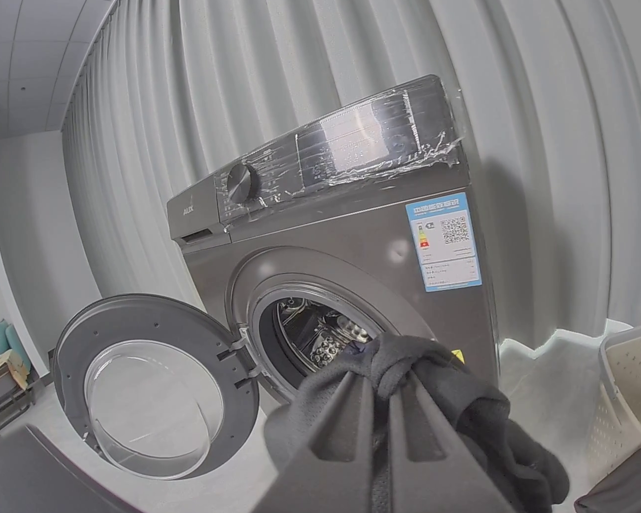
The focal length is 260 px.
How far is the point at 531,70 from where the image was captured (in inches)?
18.07

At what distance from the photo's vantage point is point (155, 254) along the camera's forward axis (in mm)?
1761

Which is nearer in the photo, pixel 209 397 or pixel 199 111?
pixel 209 397

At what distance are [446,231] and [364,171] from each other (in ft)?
0.367

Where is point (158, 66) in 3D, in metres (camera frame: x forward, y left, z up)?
(1.162, 1.002, 1.037)

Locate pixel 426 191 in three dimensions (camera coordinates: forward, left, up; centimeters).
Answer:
(25.1, -11.2, 6.8)

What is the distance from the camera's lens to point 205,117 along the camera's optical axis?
1068 millimetres

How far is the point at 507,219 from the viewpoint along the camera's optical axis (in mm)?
655

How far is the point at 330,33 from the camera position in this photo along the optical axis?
70.9cm

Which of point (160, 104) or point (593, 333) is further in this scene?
point (160, 104)

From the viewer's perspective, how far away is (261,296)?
472mm

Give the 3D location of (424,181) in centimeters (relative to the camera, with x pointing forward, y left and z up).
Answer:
(24.8, -10.8, 7.9)

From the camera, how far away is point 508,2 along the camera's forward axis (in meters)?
0.386

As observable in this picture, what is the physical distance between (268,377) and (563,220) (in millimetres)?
961

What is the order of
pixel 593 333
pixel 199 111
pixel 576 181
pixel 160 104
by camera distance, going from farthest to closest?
pixel 160 104
pixel 199 111
pixel 593 333
pixel 576 181

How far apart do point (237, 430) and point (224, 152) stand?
103.5 centimetres

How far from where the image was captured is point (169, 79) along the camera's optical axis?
1.092m

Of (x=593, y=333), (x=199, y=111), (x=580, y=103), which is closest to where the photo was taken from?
(x=580, y=103)

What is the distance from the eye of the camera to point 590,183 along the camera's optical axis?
0.471 m

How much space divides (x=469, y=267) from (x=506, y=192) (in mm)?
573

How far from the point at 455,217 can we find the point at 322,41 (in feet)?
3.029

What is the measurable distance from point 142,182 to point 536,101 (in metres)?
2.134

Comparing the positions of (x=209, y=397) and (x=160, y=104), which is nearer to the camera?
(x=209, y=397)
